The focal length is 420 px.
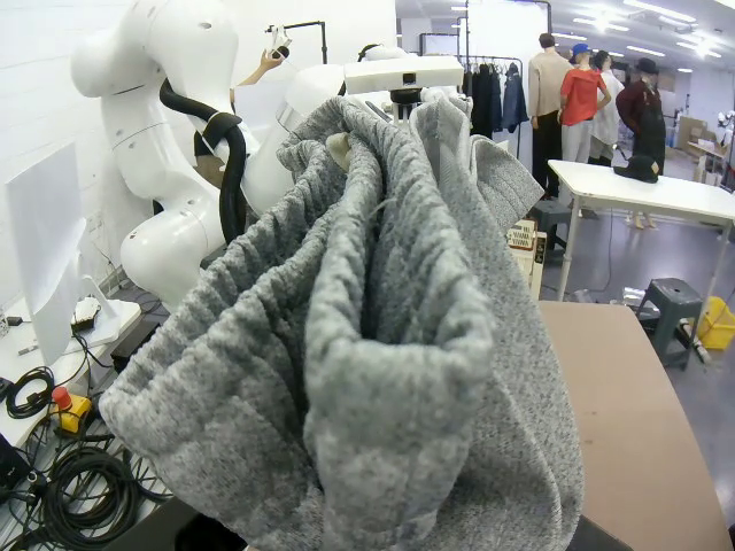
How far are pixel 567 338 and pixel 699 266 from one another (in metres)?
2.876

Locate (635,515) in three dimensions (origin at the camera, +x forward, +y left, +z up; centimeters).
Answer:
(36.6, -31.7, -27.3)

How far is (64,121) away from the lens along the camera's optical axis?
2.161m

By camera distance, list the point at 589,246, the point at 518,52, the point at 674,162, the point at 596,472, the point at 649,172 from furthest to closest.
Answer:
the point at 674,162 > the point at 518,52 > the point at 589,246 > the point at 649,172 > the point at 596,472

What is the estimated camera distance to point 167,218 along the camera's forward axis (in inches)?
24.28

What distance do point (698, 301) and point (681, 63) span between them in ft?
14.243

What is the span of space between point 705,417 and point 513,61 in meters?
3.368

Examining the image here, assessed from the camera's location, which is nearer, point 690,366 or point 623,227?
point 690,366

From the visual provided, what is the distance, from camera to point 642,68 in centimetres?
273.9

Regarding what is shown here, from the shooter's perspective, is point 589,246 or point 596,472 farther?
point 589,246

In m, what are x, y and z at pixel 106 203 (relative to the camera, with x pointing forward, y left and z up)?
(2.742, 2.038, 0.643)

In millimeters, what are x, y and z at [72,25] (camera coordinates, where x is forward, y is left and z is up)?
(1948, 2079, 1833)

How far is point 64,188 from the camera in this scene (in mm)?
805

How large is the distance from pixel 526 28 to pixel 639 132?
1.526 meters

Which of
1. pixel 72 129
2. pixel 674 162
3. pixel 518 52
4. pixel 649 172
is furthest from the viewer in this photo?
pixel 674 162

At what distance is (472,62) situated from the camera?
3612 millimetres

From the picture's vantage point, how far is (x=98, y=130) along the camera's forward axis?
8.252 ft

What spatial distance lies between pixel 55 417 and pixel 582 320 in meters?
1.095

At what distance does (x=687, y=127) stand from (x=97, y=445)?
20.610 ft

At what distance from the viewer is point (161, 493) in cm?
58.1

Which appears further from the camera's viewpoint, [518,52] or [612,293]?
[518,52]

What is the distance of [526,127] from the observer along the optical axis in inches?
147.12

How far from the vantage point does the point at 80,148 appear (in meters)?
2.371
